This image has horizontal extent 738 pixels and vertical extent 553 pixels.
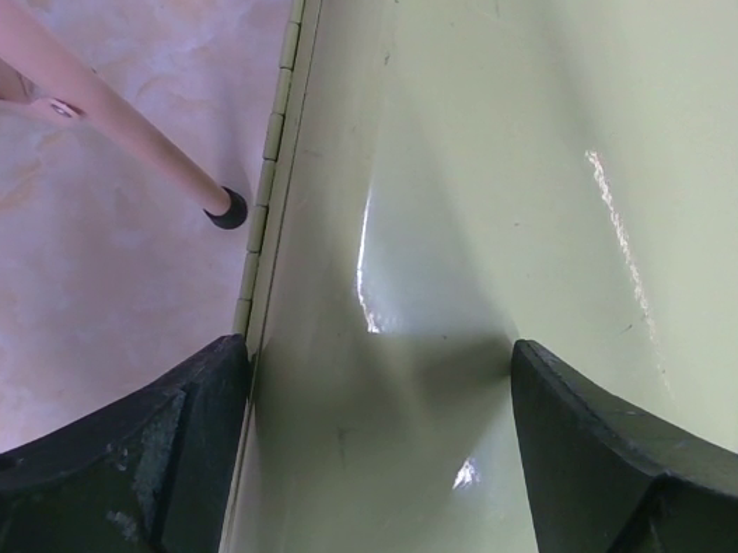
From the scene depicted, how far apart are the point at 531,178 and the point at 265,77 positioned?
0.728 ft

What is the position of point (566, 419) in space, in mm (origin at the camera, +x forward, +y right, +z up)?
(103, 34, -24)

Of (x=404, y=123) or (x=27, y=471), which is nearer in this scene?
(x=27, y=471)

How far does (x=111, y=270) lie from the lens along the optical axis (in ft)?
1.040

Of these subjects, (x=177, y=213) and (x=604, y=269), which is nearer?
(x=604, y=269)

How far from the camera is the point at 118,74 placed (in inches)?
12.49

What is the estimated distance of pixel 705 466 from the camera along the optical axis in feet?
0.240

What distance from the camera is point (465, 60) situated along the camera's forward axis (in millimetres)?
143

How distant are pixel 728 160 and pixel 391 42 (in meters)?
0.109

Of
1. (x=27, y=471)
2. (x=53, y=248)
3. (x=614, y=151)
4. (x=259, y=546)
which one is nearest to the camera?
(x=27, y=471)

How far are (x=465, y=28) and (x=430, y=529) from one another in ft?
0.397

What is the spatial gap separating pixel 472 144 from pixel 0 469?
0.114 meters

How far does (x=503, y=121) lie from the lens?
0.483ft

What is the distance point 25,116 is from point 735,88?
0.310 metres

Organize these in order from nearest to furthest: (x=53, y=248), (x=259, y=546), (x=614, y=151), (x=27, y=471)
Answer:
(x=27, y=471) < (x=259, y=546) < (x=614, y=151) < (x=53, y=248)

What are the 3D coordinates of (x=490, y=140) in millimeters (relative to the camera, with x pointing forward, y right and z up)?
(146, 30, 33)

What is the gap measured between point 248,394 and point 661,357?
0.113 m

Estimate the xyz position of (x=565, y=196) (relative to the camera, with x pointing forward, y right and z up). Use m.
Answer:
(0.155, 0.050, 0.021)

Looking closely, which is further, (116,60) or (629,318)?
(116,60)

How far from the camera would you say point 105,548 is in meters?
0.073

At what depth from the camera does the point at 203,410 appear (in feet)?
0.364

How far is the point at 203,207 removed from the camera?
294 mm

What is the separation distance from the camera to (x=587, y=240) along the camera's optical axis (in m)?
0.158
